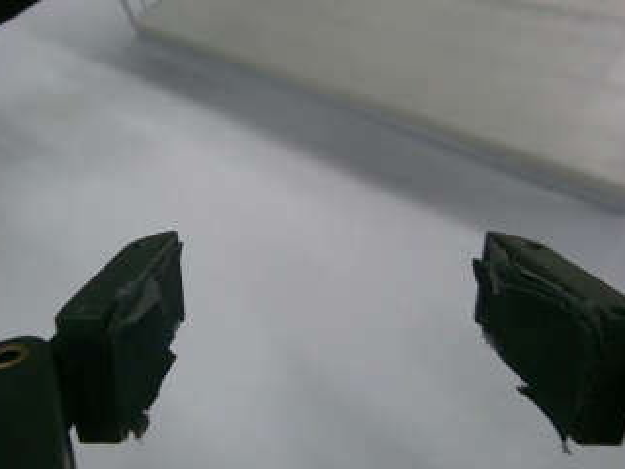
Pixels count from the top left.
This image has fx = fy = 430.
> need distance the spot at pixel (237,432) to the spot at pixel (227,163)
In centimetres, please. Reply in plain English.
16.0 cm
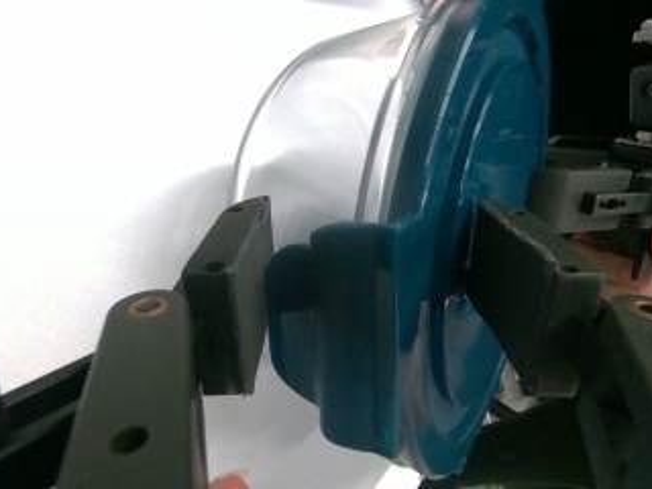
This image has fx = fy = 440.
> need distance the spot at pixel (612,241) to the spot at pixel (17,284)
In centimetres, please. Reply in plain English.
26.3 cm
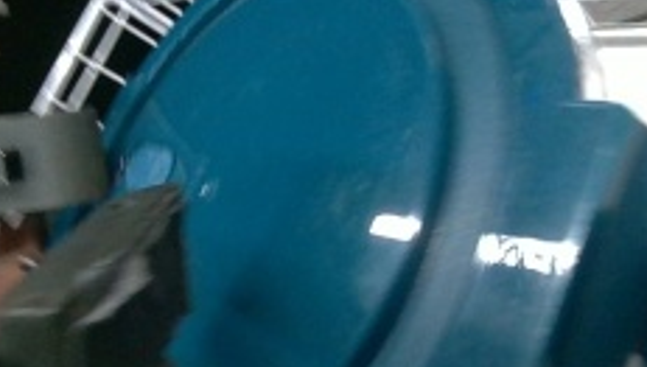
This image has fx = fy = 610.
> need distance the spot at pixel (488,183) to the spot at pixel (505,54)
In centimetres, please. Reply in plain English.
1.9 cm
